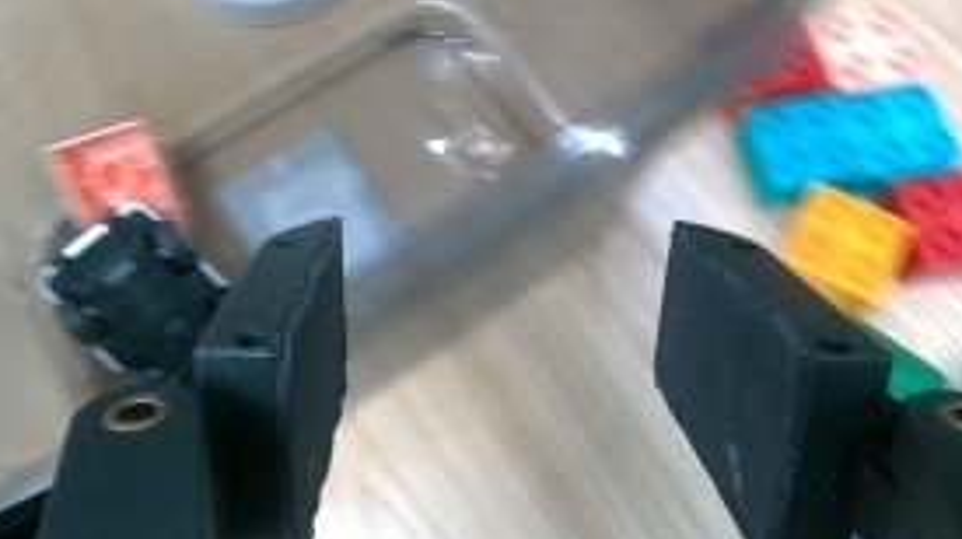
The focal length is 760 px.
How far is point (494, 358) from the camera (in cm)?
25.7
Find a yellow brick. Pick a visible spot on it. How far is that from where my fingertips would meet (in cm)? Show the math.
Where the fingertips would meet: pixel (489, 291), depth ≈ 11.2 cm
Yellow brick: pixel (844, 246), depth ≈ 24.3 cm
Forward = object depth − fingertip depth = 24.3 − 11.2 = 13.1 cm
Right of the fingertips ≈ 12.4 cm
Down from the fingertips ≈ -0.7 cm
Total distance = √(forward² + right² + down²) = √(13.1² + 12.4² + (-0.7)²) = 18.1 cm
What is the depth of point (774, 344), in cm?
7.6
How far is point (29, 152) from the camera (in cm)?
30.0
